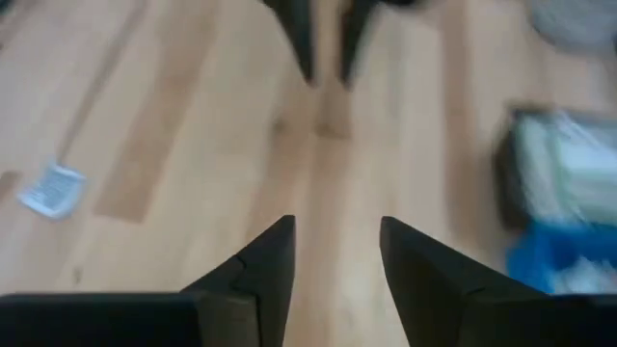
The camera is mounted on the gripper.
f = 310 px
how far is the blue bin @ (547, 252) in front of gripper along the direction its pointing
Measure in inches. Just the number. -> 3.5
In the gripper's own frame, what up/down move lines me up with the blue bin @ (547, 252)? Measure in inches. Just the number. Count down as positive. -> 2.8
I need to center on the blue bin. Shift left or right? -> right
